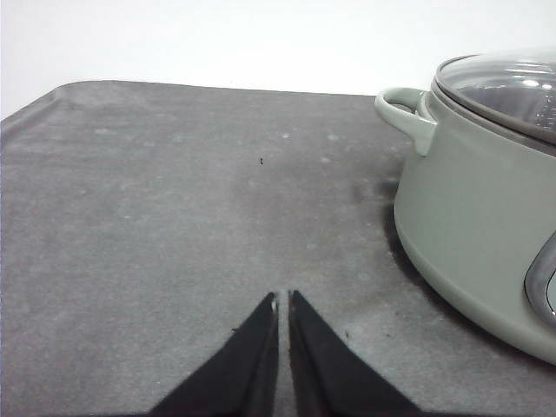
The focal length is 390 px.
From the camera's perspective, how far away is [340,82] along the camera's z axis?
2.353 feet

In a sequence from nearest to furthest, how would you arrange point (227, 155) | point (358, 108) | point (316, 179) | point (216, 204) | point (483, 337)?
point (483, 337)
point (216, 204)
point (316, 179)
point (227, 155)
point (358, 108)

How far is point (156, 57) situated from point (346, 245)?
0.529 m

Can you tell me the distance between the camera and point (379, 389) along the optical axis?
75mm

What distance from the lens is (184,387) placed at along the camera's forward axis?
76 mm

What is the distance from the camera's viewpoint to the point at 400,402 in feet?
0.232

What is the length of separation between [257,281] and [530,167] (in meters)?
0.193

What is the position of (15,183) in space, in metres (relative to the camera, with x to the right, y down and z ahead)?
(-0.275, -0.024, 0.398)

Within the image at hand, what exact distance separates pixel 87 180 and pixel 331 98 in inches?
17.23

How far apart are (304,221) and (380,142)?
23.0cm

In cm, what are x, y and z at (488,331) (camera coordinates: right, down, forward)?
(12.7, 7.9, 25.3)

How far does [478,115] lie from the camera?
0.224 meters

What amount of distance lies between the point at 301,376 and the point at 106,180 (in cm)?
37.8

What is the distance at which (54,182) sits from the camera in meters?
0.404

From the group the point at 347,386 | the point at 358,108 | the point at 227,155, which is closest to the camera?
the point at 347,386

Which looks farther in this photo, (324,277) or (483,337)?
(324,277)

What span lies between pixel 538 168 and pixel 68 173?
0.424m

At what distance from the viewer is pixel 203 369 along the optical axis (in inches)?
3.22

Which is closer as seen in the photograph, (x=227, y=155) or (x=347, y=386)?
(x=347, y=386)

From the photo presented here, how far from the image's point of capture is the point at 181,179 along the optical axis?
1.395ft

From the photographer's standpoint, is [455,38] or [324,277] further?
[455,38]

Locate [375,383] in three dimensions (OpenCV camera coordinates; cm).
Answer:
(1.7, 3.4, 7.6)

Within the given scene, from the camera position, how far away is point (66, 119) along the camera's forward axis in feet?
1.795
